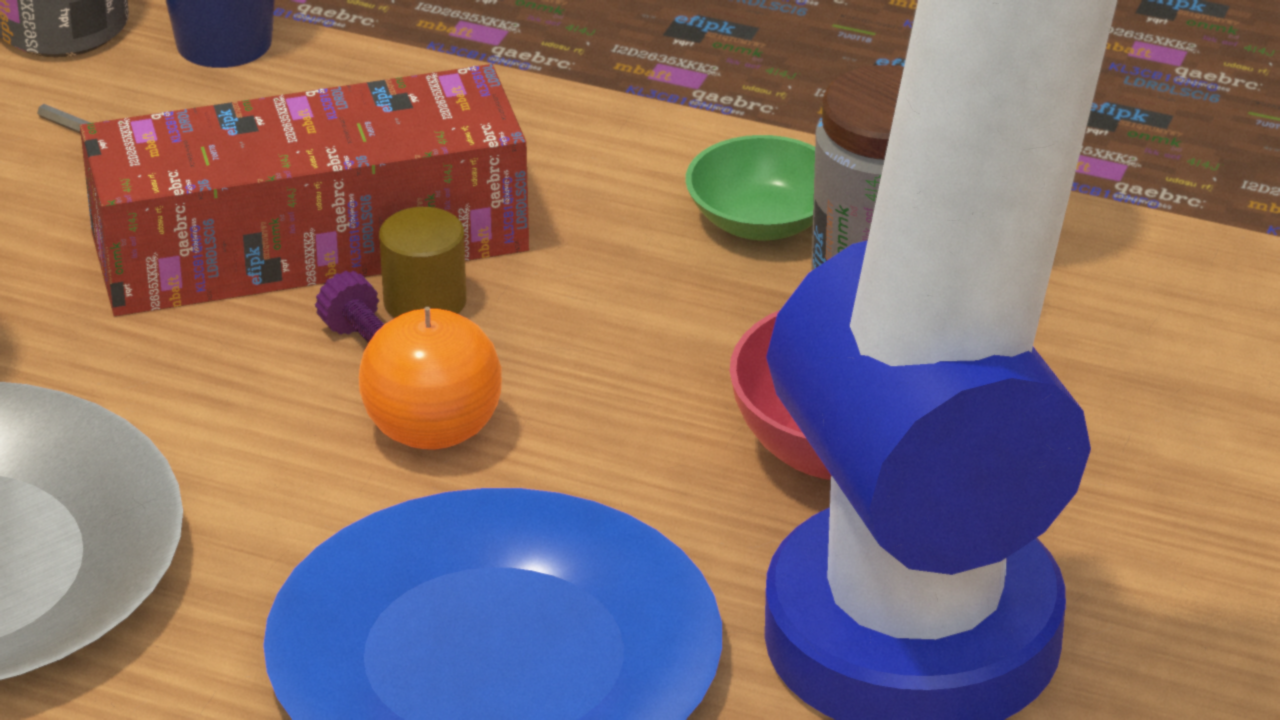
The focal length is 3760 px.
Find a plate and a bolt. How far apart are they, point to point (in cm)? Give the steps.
Plate: pixel (494, 615), depth ~ 163.7 cm
Bolt: pixel (349, 305), depth ~ 179.2 cm
Difference in the image plane ~ 15.6 cm
Depth difference = 179.2 - 163.7 = 15.5 cm
Distance = sqrt(difference in the image plane**2 + depth difference**2) = sqrt(15.6**2 + 15.5**2) = 22.0 cm
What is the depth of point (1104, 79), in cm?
368.2
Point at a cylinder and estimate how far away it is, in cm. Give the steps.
Pixel: (423, 261)
Opposite edges: (381, 263), (464, 259)
Size in pixels = sqrt((464 - 381)**2 + (263 - 259)**2) = 83 px
Physical size ~ 4.0 cm
Depth = focal length * physical size / size in pixels = 3760 * 4.0 / 83 = 181.2 cm
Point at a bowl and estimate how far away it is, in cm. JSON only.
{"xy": [755, 185], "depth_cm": 189.4}
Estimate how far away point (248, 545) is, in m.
1.681
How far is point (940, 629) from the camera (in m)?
1.576
